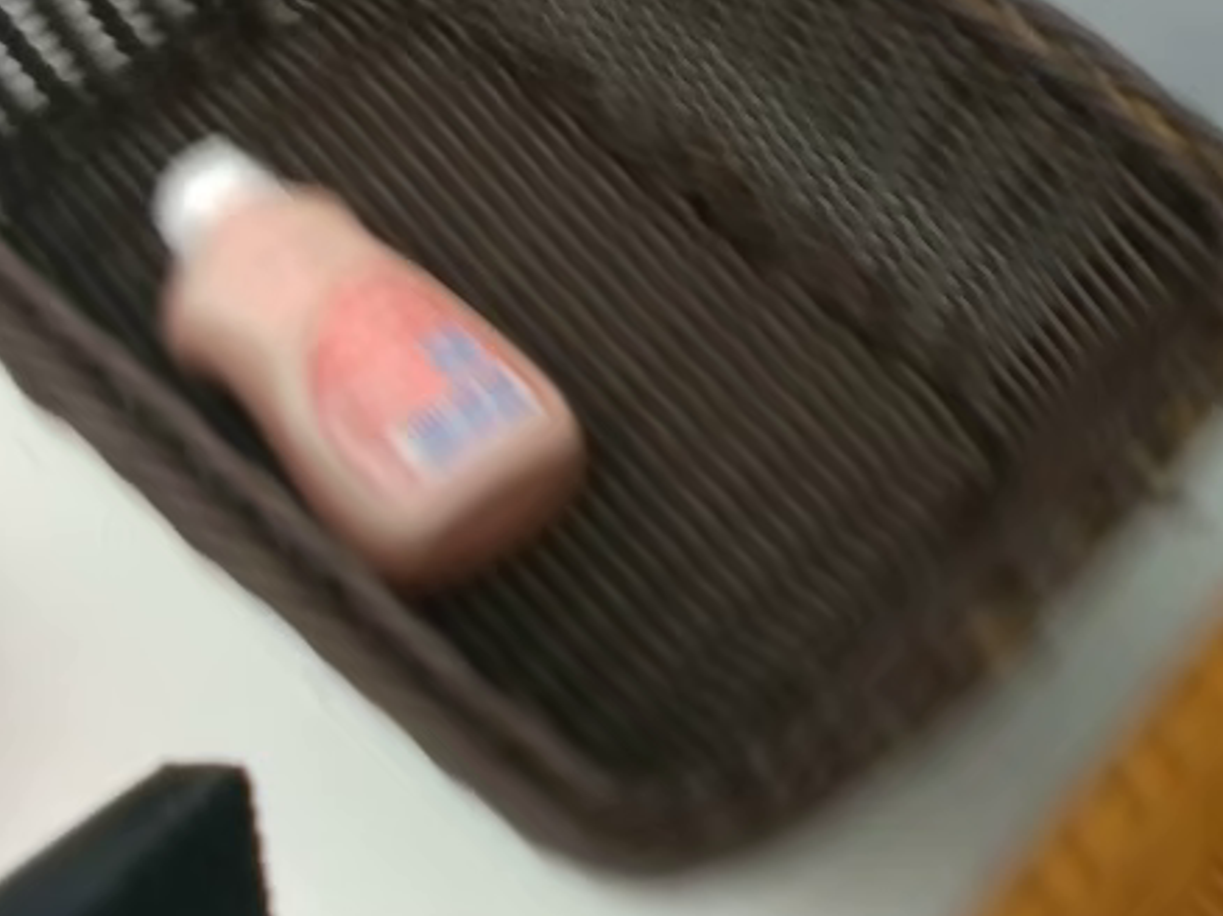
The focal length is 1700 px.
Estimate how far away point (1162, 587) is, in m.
0.41
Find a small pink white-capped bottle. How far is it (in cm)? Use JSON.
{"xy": [364, 378], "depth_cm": 37.3}
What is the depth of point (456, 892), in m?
0.35
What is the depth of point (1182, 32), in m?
0.37
